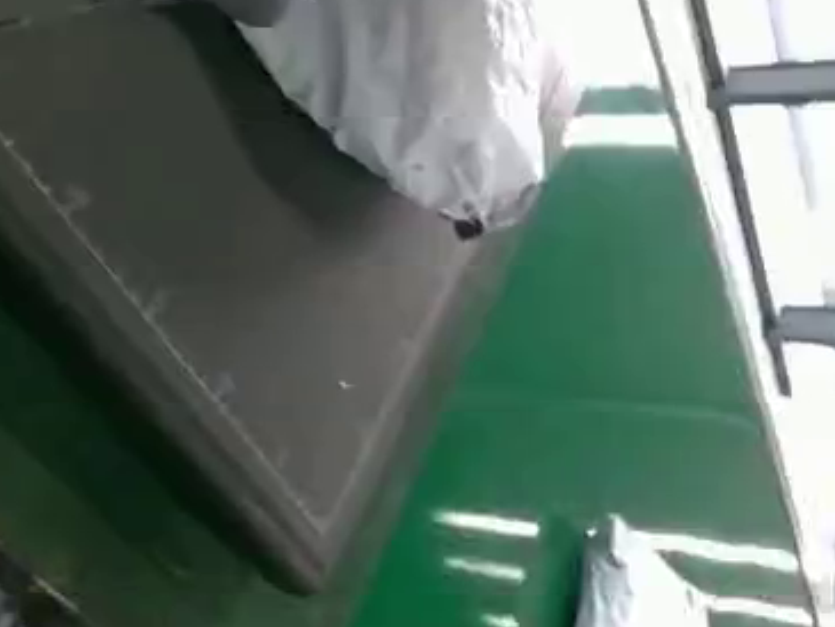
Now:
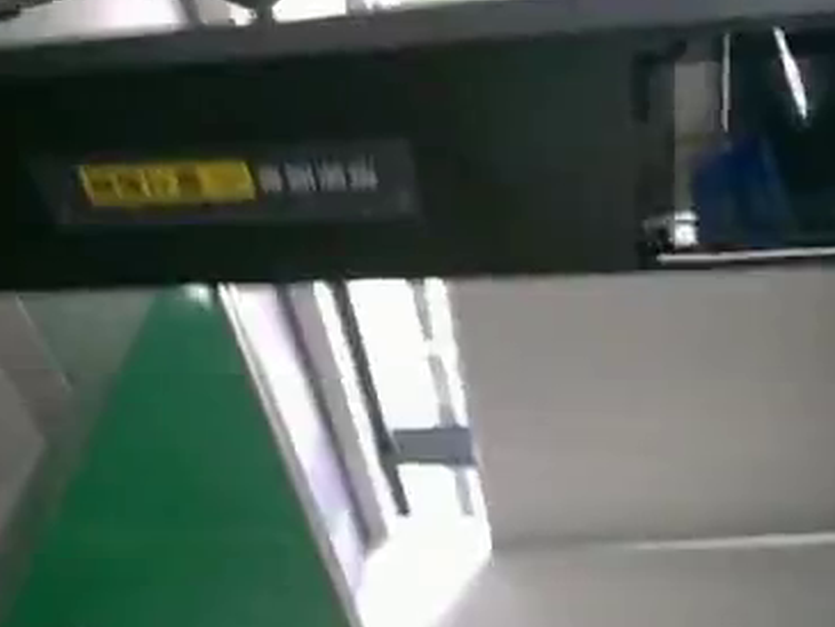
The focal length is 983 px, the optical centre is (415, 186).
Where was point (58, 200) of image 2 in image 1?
out of view
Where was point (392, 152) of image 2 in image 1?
out of view
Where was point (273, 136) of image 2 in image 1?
out of view
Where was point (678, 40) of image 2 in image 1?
out of view
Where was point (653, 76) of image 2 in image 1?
out of view
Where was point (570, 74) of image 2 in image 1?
out of view
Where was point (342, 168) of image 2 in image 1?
out of view
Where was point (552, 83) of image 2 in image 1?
out of view
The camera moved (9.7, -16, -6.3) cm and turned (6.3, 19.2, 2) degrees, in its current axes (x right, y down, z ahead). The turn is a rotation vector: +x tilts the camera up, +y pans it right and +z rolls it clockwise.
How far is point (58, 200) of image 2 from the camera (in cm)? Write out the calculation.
Match in image 1: out of view, so can't triangulate
Depth: about 49.4 cm
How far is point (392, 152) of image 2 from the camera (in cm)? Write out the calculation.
Match in image 1: out of view, so can't triangulate
Depth: about 44.5 cm
